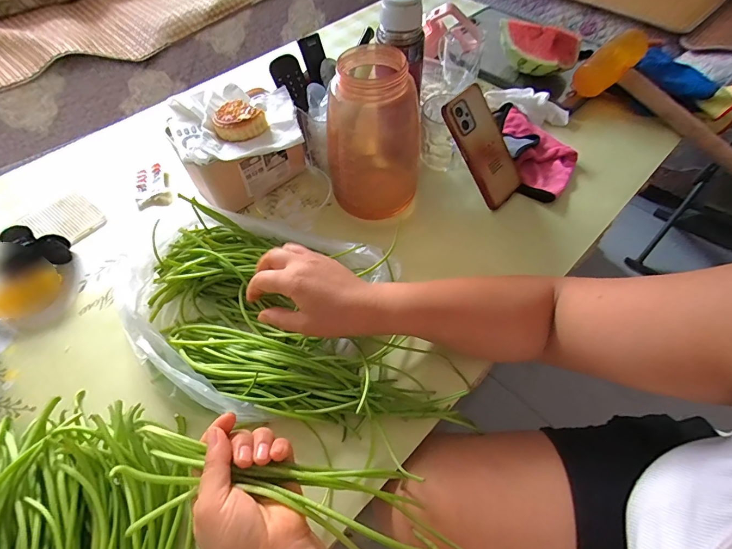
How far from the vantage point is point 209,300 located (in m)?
0.457

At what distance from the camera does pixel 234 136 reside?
47.7 centimetres

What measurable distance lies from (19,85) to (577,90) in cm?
128.0

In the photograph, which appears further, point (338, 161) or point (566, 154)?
point (566, 154)

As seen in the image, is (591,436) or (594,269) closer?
(591,436)

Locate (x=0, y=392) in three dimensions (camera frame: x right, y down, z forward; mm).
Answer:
(-413, 133, 412)

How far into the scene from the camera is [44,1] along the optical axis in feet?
3.797

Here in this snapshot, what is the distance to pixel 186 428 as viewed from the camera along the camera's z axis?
372mm

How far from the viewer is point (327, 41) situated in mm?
883

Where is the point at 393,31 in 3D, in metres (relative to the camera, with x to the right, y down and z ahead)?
(0.033, -0.291, 0.436)

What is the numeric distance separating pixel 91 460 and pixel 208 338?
0.481 ft

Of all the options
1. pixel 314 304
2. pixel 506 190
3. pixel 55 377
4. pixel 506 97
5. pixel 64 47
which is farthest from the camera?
pixel 64 47

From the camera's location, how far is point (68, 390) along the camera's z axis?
41.2 cm

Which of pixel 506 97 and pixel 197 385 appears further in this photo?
pixel 506 97

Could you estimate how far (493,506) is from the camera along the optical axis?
1.083 ft

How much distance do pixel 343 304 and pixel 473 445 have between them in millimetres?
201

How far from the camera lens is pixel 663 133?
0.643 m

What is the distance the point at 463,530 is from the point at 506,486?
56mm

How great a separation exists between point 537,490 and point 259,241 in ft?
1.358

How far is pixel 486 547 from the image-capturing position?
320mm

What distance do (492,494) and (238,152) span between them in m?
0.478

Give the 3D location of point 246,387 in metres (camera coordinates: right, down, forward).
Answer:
(-0.124, 0.117, 0.378)

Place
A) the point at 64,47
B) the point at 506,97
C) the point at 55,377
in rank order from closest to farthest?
the point at 55,377 → the point at 506,97 → the point at 64,47
